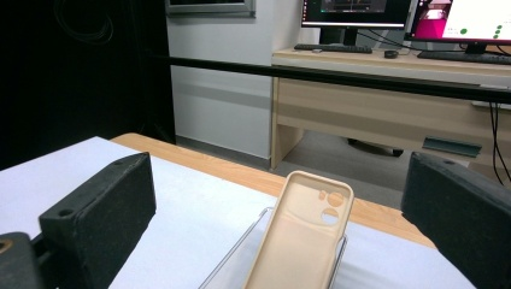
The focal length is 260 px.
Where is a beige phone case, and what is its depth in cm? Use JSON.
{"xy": [295, 259], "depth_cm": 28.0}
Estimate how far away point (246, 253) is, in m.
0.345
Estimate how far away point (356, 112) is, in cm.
136.0
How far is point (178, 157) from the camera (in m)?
0.630
